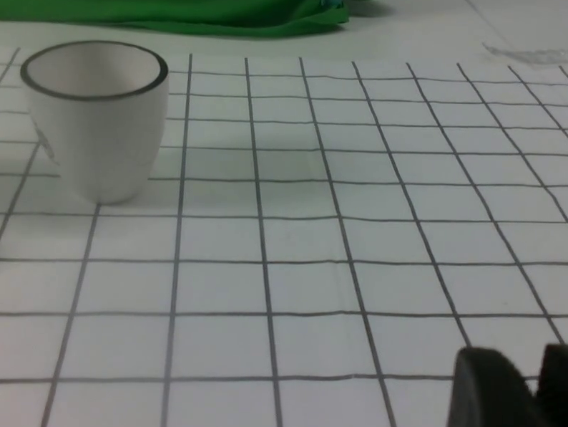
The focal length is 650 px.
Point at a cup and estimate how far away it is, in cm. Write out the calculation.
Position in the image: (93, 81)
Endpoints: (94, 41), (94, 201)
Span in the image = 201 - 41 = 160 px
True span: about 9.3 cm
Distance = focal length * true span / span in the image = 650 * 9.3 / 160 = 37.8 cm
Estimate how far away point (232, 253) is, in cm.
35.9
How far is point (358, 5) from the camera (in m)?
0.701
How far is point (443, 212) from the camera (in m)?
0.406
